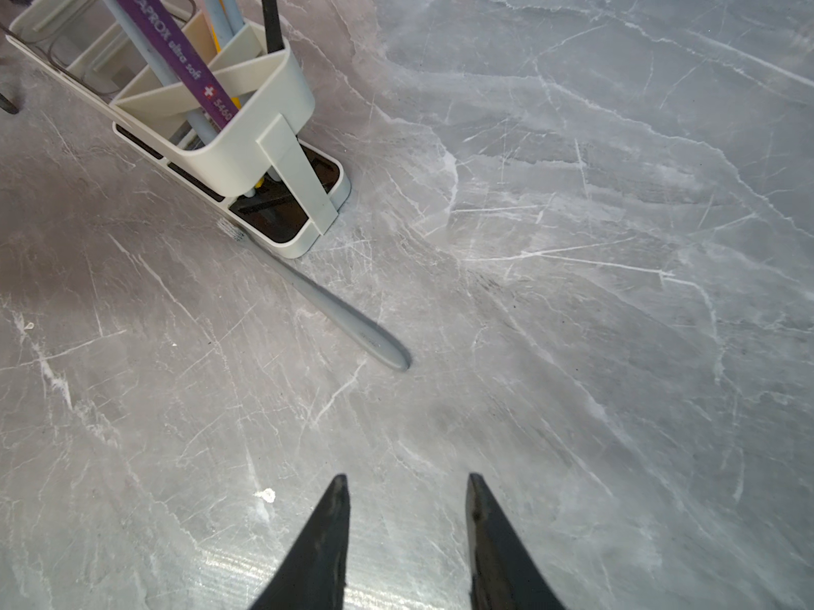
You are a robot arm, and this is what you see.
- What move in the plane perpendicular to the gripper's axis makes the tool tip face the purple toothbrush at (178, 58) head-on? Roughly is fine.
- left 107 millimetres, up 110 millimetres
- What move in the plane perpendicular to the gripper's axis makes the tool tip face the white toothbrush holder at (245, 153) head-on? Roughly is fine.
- left 85 millimetres, up 71 millimetres
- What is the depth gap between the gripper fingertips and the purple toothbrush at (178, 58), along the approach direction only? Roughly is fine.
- 124 millimetres
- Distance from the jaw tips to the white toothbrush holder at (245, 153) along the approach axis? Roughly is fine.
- 126 millimetres
